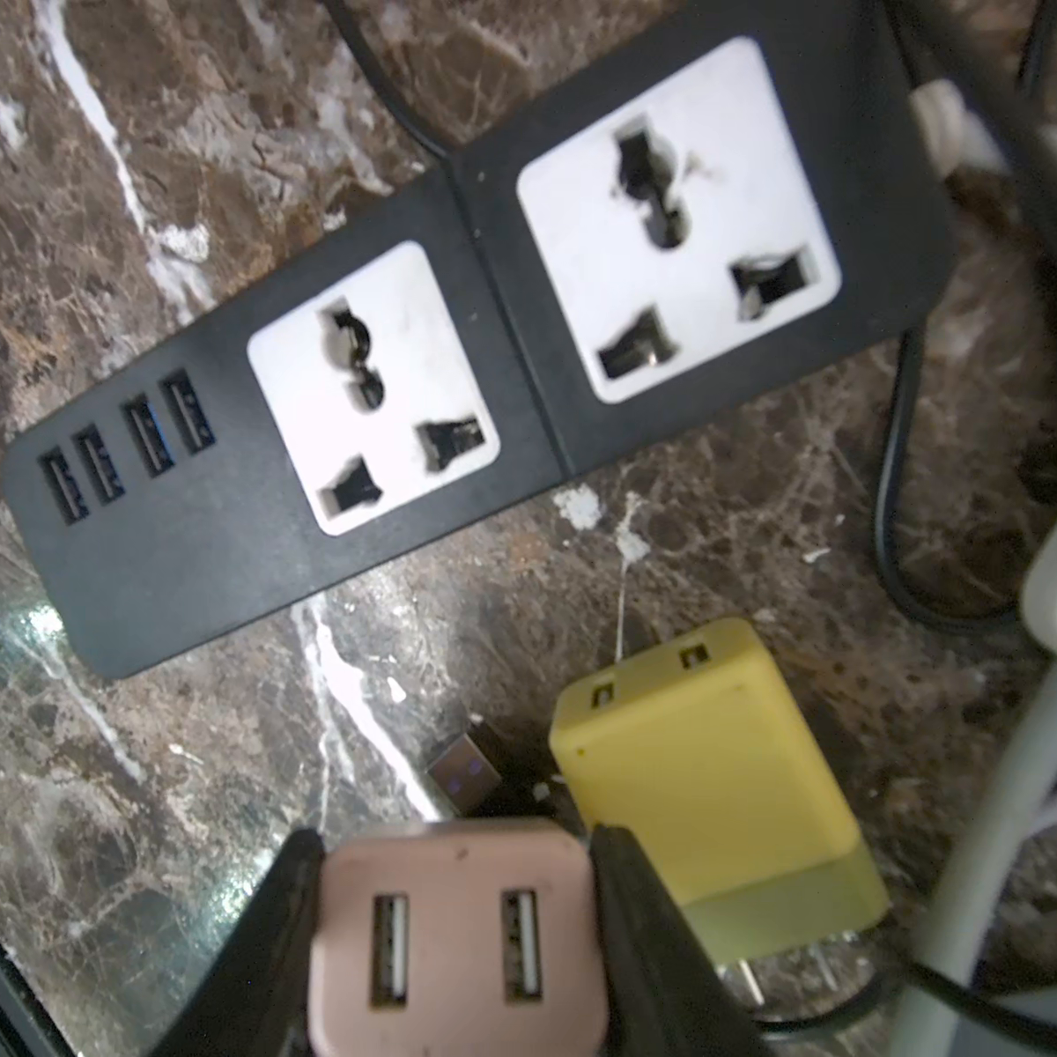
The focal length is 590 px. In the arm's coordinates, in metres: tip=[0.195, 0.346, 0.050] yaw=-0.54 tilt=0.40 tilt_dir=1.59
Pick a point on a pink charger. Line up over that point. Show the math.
Pink charger: pixel (449, 943)
Going straight down, the gripper lands at: (465, 865)
Offset right in the picture ≈ 0.002 m
Offset up in the picture ≈ 0.005 m, ignoring height (the point only appears below the landing spot because of the viewpoint)
Picture right, in the arm's axes = (cos(yaw), sin(yaw)) = (cos(-0.54), sin(-0.54)) = (0.858, -0.514)
Picture up, in the arm's axes = (-sin(yaw), cos(yaw)) = (0.514, 0.858)
Move = offset right × picture right + offset up × picture up = 0.002 × (0.858, -0.514) + 0.005 × (0.514, 0.858) = (0.004, 0.003) m
Target = tip + move = (0.195, 0.346) + (0.004, 0.003) = (0.199, 0.349) m
Distance to move = √(0.004² + 0.003²) = 0.005 m
Lined up before moving (within 0.02 m)? 0.005 < 0.02, so yes
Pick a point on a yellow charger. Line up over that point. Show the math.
Yellow charger: pixel (700, 760)
Going straight down, the gripper lands at: (465, 865)
Offset right in the picture ≈ 0.037 m
Offset up in the picture ≈ 0.015 m
Picture right, in the arm's axes = (cos(yaw), sin(yaw)) = (cos(-0.54), sin(-0.54)) = (0.858, -0.514)
Picture up, in the arm's axes = (-sin(yaw), cos(yaw)) = (0.514, 0.858)
Move = offset right × picture right + offset up × picture up = 0.037 × (0.858, -0.514) + 0.015 × (0.514, 0.858) = (0.039, -0.006) m
Target = tip + move = (0.195, 0.346) + (0.039, -0.006) = (0.234, 0.340) m
Distance to move = √(0.039² + (-0.006)²) = 0.039 m
Lined up before moving (within 0.02 m)? 0.039 ≥ 0.02, so no
